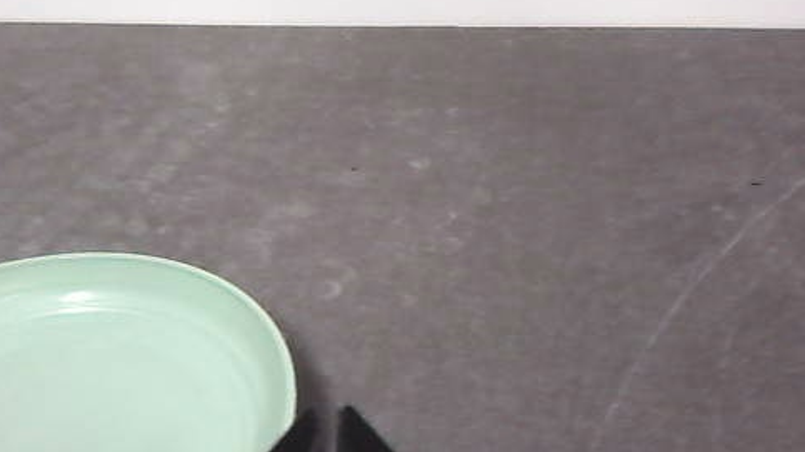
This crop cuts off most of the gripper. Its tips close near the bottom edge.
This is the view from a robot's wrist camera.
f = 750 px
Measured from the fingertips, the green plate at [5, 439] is 20.8 cm away.
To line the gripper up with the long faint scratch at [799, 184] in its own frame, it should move 26.9 cm to the right and 4.7 cm down.
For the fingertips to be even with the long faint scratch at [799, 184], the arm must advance 30.9 cm.
